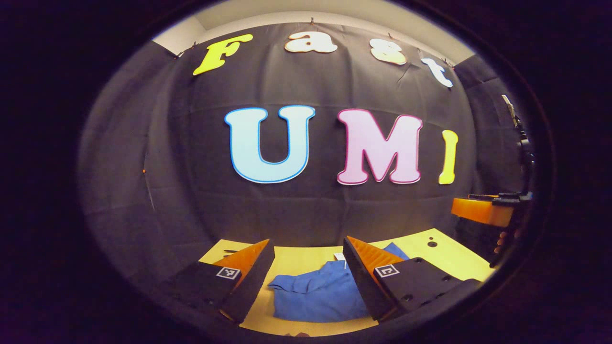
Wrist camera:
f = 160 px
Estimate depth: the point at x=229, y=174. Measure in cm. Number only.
52.2
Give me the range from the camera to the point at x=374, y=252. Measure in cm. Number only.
9.2
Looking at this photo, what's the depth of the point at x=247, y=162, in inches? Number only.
20.3
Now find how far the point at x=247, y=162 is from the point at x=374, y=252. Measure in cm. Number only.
51.0
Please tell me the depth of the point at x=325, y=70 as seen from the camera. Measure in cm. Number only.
45.8
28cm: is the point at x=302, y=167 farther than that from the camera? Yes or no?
yes
